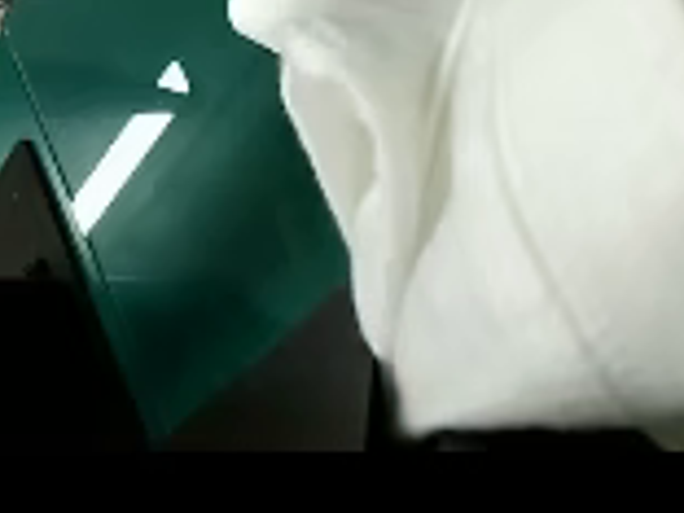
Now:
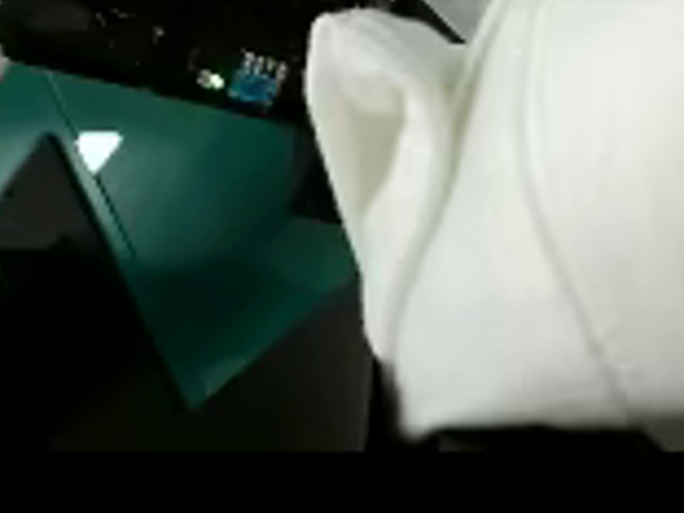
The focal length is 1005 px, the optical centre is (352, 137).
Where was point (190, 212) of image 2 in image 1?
[162, 241]
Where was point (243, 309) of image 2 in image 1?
[216, 356]
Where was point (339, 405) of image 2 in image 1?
on the gripper
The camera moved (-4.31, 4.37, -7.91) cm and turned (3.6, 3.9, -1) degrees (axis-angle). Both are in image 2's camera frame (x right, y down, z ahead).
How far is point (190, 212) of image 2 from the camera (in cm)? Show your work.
In image 1: (162, 241)
Lens distortion: small
Corrected for the turn = (162, 241) rotated by (-3.6, -3.9, 1) degrees = (86, 303)
Parallax in x = 86 - 190 = -104 px
Pixels from centre = 86 - 352 = -266 px
Depth = (focal length · move right - pixels from centre · move ahead) / parallax = (1005 · (-4.31) - (-266) · (-7.91)) / (-104) = (-4331.55 - 2104.06) / (-104) = -6435.61 / (-104) = 61.9 cm
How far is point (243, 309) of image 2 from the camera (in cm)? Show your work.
In image 1: (216, 356)
Lens distortion: small
Corrected for the turn = (216, 356) rotated by (-3.6, -3.9, 1) degrees = (138, 423)
Parallax in y = 423 - 309 = 114 px
Pixels from centre = 423 - 137 = 286 px
Depth = (focal length · move down - pixels from centre · move ahead) / parallax = (1005 · 4.37 - 286 · (-7.91)) / 114 = (4391.85 - (-2262.26)) / 114 = 6654.11 / 114 = 58.4 cm
